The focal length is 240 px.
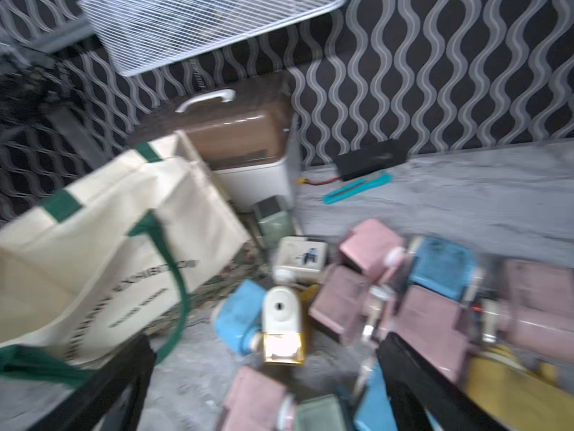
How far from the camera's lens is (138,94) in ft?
1.991

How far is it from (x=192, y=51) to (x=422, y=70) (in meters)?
0.427

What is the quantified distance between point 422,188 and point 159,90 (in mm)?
649

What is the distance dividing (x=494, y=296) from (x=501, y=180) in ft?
0.801

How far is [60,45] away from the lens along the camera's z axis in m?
0.543

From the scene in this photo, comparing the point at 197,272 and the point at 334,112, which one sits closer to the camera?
the point at 197,272

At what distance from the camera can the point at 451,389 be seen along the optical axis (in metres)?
0.069

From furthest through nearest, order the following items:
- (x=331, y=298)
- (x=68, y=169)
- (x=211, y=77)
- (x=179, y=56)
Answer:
1. (x=68, y=169)
2. (x=211, y=77)
3. (x=179, y=56)
4. (x=331, y=298)

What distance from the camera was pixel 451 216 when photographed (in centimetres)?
43.5

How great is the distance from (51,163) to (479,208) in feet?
3.460

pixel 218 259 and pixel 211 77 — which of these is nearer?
pixel 218 259

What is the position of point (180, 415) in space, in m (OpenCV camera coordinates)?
(-0.145, 0.252, 0.321)

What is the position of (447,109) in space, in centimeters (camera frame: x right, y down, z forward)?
(32.4, -20.1, 51.0)

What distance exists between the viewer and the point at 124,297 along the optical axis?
0.291m

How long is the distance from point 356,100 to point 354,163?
0.123 metres

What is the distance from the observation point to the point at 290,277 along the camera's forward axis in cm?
37.3

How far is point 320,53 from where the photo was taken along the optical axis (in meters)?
0.479

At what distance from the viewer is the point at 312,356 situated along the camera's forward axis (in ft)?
1.093

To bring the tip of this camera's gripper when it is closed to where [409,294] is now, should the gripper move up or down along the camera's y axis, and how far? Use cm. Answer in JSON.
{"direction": "down", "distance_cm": 4.0}

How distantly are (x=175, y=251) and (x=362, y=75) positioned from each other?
465 mm

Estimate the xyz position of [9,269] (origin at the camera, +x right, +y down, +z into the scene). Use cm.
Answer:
(-38.7, 7.0, 30.9)

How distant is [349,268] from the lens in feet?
1.220

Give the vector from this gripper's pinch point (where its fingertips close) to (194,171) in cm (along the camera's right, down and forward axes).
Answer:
(-11.3, -10.2, 20.3)

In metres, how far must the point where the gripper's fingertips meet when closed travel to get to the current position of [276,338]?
0.219

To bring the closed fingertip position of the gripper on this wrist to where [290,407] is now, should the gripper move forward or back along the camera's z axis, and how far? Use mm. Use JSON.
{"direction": "forward", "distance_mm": 162}

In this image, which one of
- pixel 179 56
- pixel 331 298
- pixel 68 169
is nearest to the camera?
pixel 331 298

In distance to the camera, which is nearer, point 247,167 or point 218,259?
point 218,259
